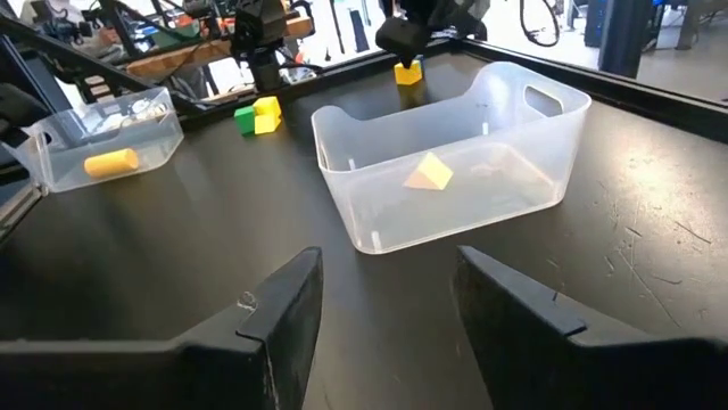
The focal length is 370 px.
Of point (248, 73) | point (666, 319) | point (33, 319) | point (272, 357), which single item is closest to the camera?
point (272, 357)

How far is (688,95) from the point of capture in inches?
14.59

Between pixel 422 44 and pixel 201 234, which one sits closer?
pixel 201 234

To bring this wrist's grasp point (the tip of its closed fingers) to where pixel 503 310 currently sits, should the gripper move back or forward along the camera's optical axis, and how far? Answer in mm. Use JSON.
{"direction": "back", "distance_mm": 32}

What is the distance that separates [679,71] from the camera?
2135 mm

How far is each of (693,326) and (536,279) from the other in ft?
0.266

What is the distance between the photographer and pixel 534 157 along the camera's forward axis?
26.7 centimetres

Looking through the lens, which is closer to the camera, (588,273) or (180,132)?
(588,273)

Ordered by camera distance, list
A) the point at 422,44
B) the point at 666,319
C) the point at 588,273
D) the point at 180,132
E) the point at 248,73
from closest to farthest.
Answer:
the point at 666,319, the point at 588,273, the point at 422,44, the point at 180,132, the point at 248,73

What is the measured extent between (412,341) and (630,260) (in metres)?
0.156

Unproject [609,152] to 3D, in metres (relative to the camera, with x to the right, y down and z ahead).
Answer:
(0.232, -0.048, 0.343)

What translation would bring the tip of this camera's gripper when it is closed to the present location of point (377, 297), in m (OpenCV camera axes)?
(-0.001, 0.046, 0.143)

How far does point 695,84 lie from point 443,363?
258.5cm

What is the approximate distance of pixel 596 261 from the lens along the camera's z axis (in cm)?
24.6

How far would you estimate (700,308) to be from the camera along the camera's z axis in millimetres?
209

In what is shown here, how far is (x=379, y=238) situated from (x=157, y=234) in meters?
0.223

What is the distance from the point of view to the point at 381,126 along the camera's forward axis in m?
0.375

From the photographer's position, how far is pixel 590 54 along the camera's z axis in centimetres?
256.0

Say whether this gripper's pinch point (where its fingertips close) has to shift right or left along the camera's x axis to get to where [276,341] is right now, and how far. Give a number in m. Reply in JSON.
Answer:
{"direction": "left", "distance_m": 0.025}

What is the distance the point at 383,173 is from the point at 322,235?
0.307ft

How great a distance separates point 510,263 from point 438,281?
0.171 ft

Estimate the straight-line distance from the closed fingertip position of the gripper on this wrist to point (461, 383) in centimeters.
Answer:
12.6

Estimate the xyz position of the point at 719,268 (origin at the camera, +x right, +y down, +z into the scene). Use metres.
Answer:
(0.222, 0.040, 0.226)

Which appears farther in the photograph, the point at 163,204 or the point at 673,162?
the point at 163,204

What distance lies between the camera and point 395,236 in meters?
0.287

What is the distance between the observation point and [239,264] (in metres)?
0.300

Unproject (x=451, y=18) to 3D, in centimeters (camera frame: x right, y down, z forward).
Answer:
(11.5, -23.8, 47.4)
